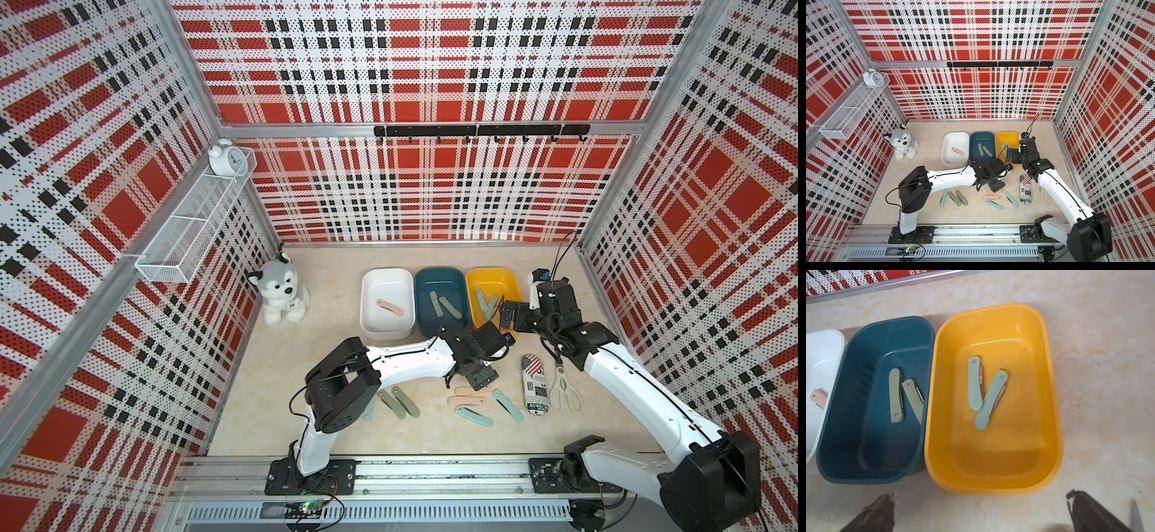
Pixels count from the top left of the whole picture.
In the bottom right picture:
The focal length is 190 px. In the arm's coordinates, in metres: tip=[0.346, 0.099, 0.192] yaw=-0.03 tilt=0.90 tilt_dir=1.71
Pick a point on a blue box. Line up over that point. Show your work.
Blue box: pixel (843, 440)
Spot straight below the gripper: (1006, 499)
Offset right in the picture ≈ -0.257 m
Offset up in the picture ≈ 0.076 m
Picture right, in the arm's axes = (cos(yaw), sin(yaw)) = (cos(-0.03), sin(-0.03)) = (1.000, -0.030)
Picture up, in the arm's axes = (-sin(yaw), cos(yaw)) = (0.030, 1.000)
Move = offset right × picture right + offset up × picture up = -0.257 × (1.000, -0.030) + 0.076 × (0.030, 1.000) = (-0.255, 0.084) m
Target = tip + move = (0.346, 0.099) + (-0.255, 0.084) = (0.091, 0.183) m
Distance to move = √((-0.255)² + 0.084²) = 0.268 m
Lined up before moving (within 0.02 m)? 0.268 ≥ 0.02, so no
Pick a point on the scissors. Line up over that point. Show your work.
Scissors: pixel (1134, 518)
Spot straight below the gripper: (1006, 499)
Offset right in the picture ≈ 0.152 m
Offset up in the picture ≈ -0.015 m
Picture right, in the arm's axes = (cos(yaw), sin(yaw)) = (cos(-0.03), sin(-0.03)) = (1.000, -0.030)
Picture up, in the arm's axes = (-sin(yaw), cos(yaw)) = (0.030, 1.000)
Move = offset right × picture right + offset up × picture up = 0.152 × (1.000, -0.030) + (-0.015) × (0.030, 1.000) = (0.152, -0.020) m
Target = tip + move = (0.346, 0.099) + (0.152, -0.020) = (0.498, 0.079) m
Distance to move = √(0.152² + (-0.020)²) = 0.153 m
Lined up before moving (within 0.02 m)? 0.153 ≥ 0.02, so no
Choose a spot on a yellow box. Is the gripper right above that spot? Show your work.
Yellow box: pixel (1050, 411)
Spot straight below the gripper: (1006, 499)
Offset right in the picture ≈ 0.064 m
Offset up in the picture ≈ 0.096 m
Picture right, in the arm's axes = (cos(yaw), sin(yaw)) = (cos(-0.03), sin(-0.03)) = (1.000, -0.030)
Picture up, in the arm's axes = (-sin(yaw), cos(yaw)) = (0.030, 1.000)
Move = offset right × picture right + offset up × picture up = 0.064 × (1.000, -0.030) + 0.096 × (0.030, 1.000) = (0.067, 0.094) m
Target = tip + move = (0.346, 0.099) + (0.067, 0.094) = (0.413, 0.193) m
Distance to move = √(0.067² + 0.094²) = 0.115 m
Lined up (within 0.02 m)? 0.115 ≥ 0.02, so no
